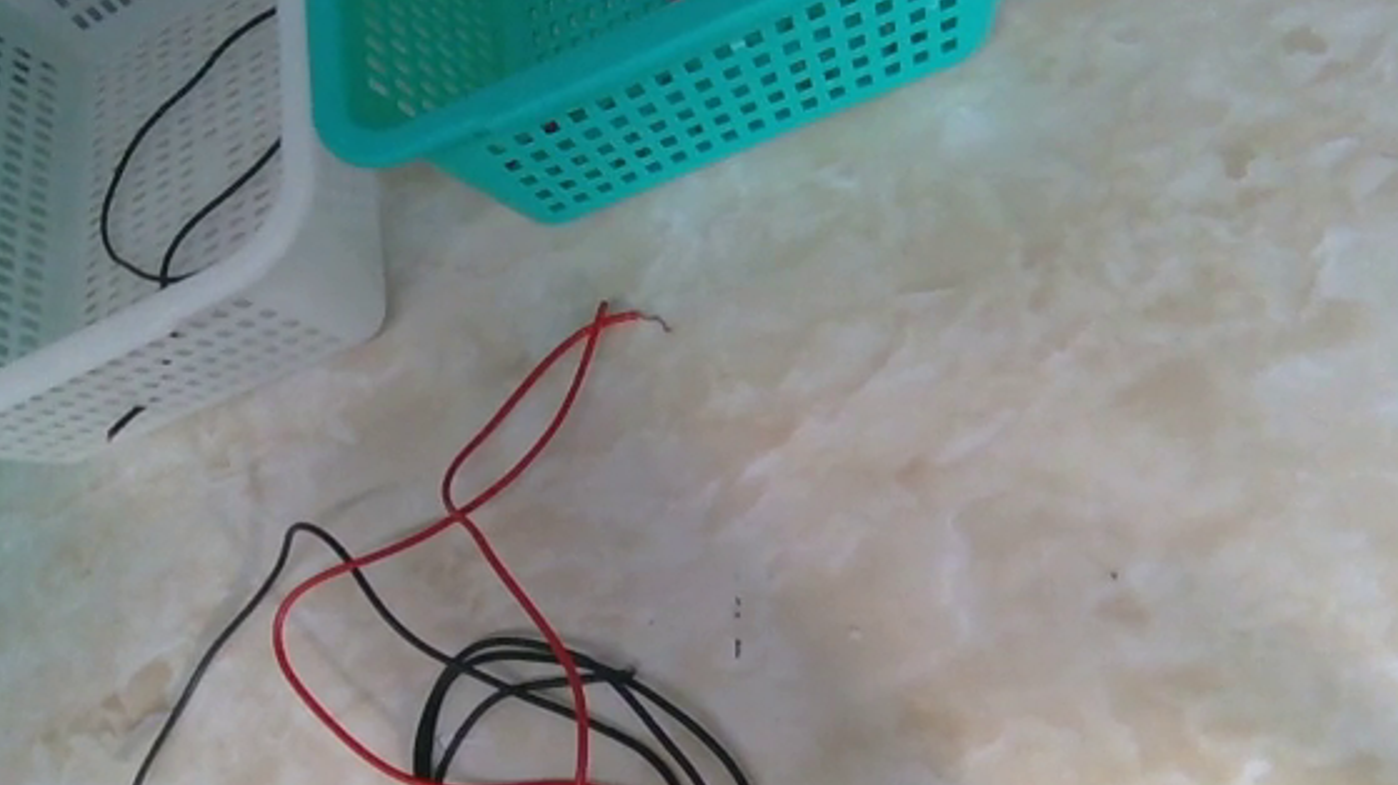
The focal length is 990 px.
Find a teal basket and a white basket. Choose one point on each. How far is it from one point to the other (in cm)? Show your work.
Teal basket: at (651, 88), depth ≈ 32.4 cm
White basket: at (18, 51), depth ≈ 54.3 cm
Gap across the image ≈ 37.5 cm
Depth gap = 54.3 − 32.4 = 21.9 cm
Total distance = √(gap across the image² + depth gap²) = √(37.5² + 21.9²) = 43.4 cm
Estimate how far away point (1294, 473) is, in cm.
29.1
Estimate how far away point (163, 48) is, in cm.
55.0
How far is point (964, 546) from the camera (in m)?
0.320
